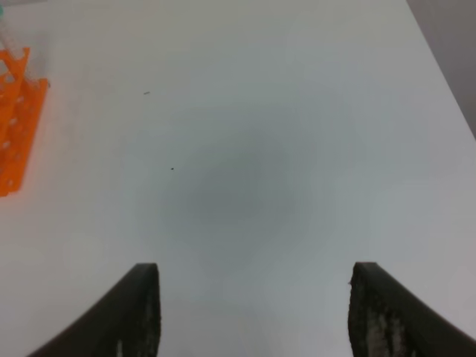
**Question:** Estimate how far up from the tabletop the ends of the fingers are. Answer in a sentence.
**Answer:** The drop is 25.6 cm.

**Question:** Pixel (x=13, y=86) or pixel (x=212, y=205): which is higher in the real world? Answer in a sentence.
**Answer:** It's pixel (x=13, y=86).

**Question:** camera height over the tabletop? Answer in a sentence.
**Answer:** The camera is at 37.1 cm.

